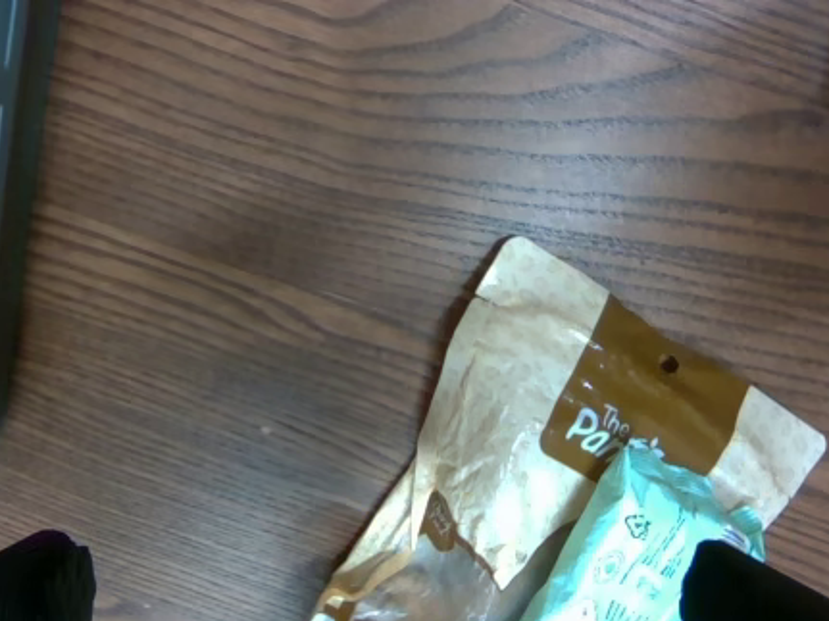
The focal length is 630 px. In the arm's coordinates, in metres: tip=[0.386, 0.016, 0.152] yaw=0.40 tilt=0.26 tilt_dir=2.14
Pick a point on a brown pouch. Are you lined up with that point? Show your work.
Brown pouch: at (566, 381)
Going straight down, the gripper lands at: (394, 355)
Offset right in the image: about 0.062 m
Offset up in the image: about -0.003 m
Image right, in the arm's axes = (cos(yaw), sin(yaw)) = (cos(0.40), sin(0.40)) = (0.921, 0.389)
Image up, in the arm's axes = (-sin(yaw), cos(yaw)) = (-0.389, 0.921)
Move = offset right * image right + offset up * image up = 0.062 * (0.921, 0.389) + (-0.003) * (-0.389, 0.921) = (0.058, 0.021) m
Goal = tip + move = (0.386, 0.016) + (0.058, 0.021) = (0.444, 0.037) m
Length of the move = sqrt(0.058^2 + 0.021^2) = 0.062 m
Lined up (within 0.02 m)? 0.062 >= 0.02, so no
